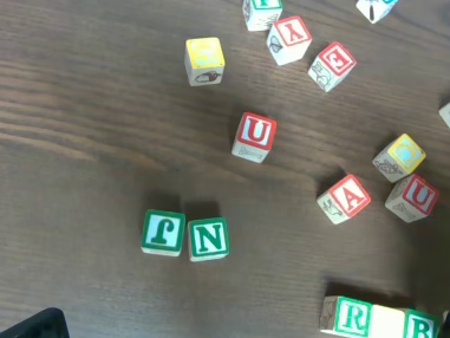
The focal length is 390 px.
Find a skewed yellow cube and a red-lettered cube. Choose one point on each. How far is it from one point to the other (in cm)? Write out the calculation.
Skewed yellow cube: pixel (204, 57), depth: about 34.1 cm
Red-lettered cube: pixel (346, 199), depth: about 33.2 cm
Offset across the image: about 17.7 cm
Depth offset = 34.1 - 33.2 = 0.9 cm
Distance = sqrt(offset across the image^2 + depth offset^2) = sqrt(17.7^2 + 0.9^2) = 17.7 cm
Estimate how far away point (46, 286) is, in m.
0.294
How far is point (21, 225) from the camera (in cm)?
30.2
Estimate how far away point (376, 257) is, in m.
0.356
